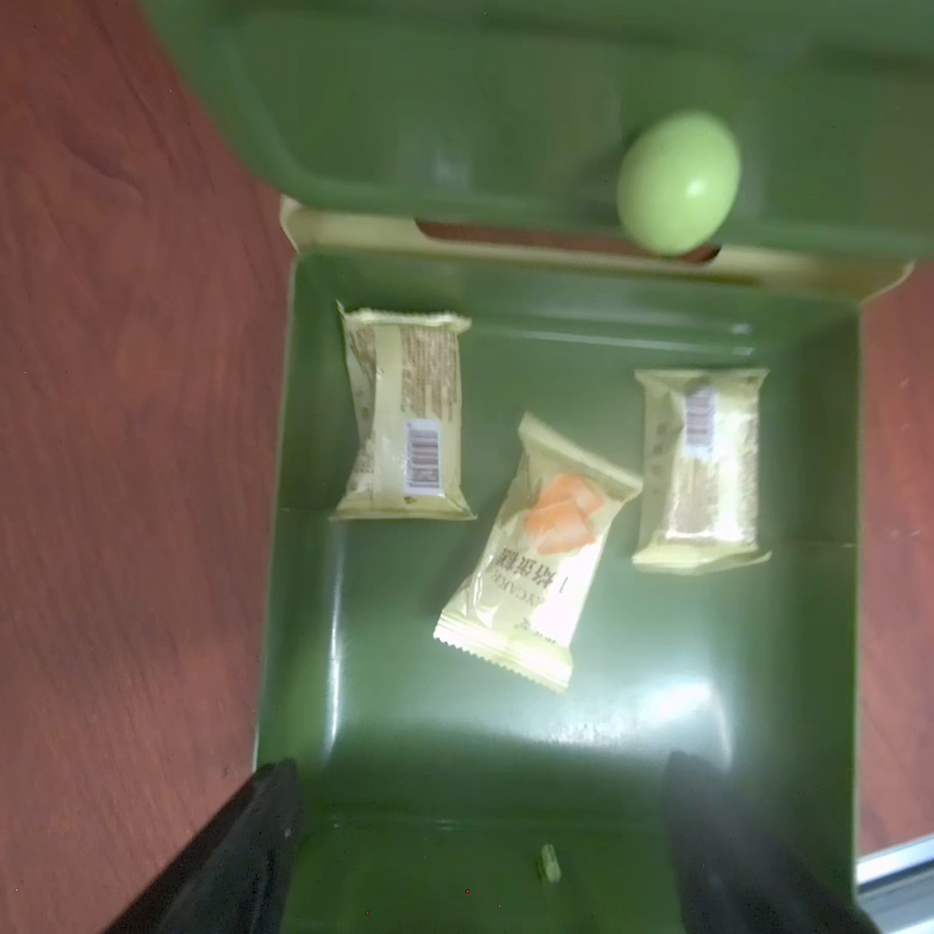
[request] Tell me whether the open drawer at 681,695 is left or right of the end effector.
[1] right [2] left
[reply] 1
[request] how far till the fingertips are even with the open drawer at 681,695
[1] 54 cm [2] 17 cm [3] 30 cm [4] 9 cm
[reply] 4
[request] how far in front of the tool tip is the barcode at 422,458, along the approach
[1] 12 cm [2] 6 cm [3] 44 cm [4] 23 cm
[reply] 1
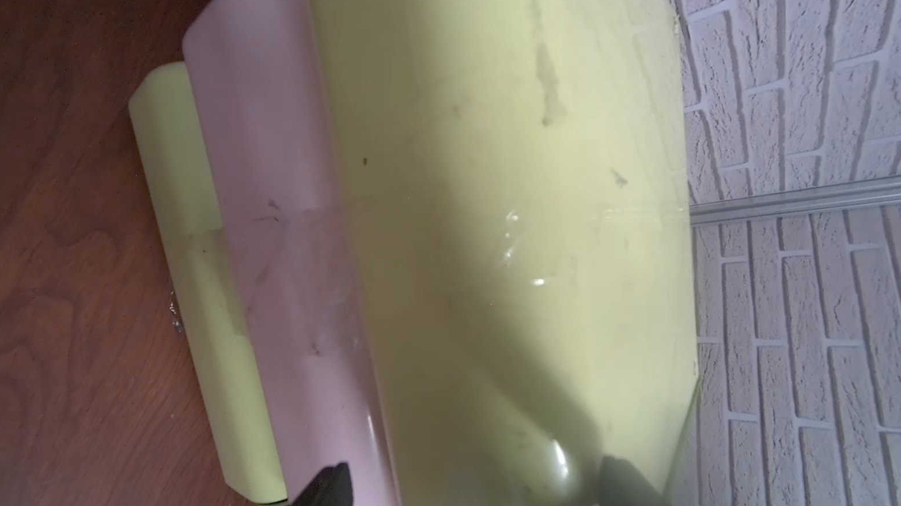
[request] Tell me whether the pink tier at 268,199 is left or right of the end effector.
[1] right [2] left
[reply] 2
[request] how far till the fingertips are even with the pink tier at 268,199
[1] 12 cm [2] 6 cm
[reply] 2
